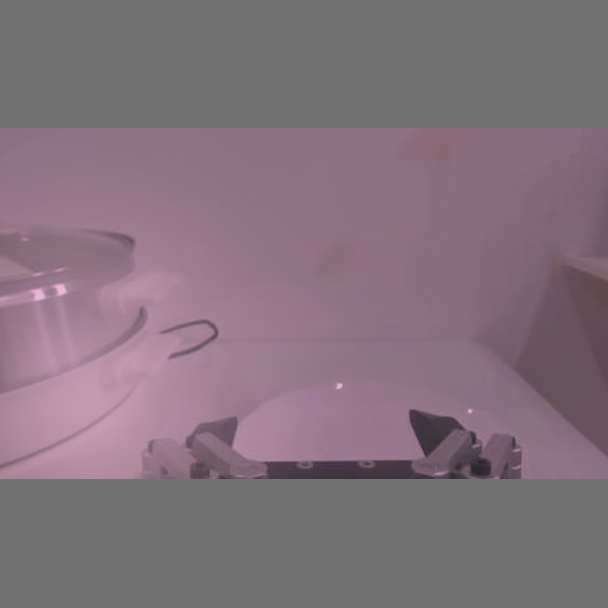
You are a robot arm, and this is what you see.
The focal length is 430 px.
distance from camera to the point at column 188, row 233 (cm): 70.3
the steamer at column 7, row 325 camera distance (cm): 27.7
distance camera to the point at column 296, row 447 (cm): 44.5
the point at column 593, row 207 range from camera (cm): 71.7
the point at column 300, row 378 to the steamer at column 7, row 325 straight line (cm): 40.4
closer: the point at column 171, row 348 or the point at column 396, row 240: point at column 171, row 348
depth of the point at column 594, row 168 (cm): 70.0
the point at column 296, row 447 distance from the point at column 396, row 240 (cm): 41.0
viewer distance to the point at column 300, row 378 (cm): 62.1
